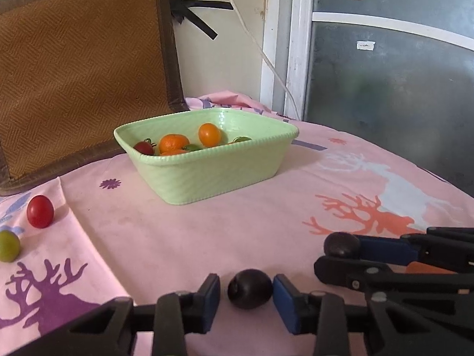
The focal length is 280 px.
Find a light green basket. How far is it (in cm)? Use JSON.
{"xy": [189, 177], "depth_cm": 22.2}
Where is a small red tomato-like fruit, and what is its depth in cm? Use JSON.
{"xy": [40, 208], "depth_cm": 19.6}
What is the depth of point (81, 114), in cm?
37.1
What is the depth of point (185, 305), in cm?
10.2
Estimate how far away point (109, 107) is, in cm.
40.0
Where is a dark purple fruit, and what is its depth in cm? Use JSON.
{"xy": [250, 287], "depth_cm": 13.7}
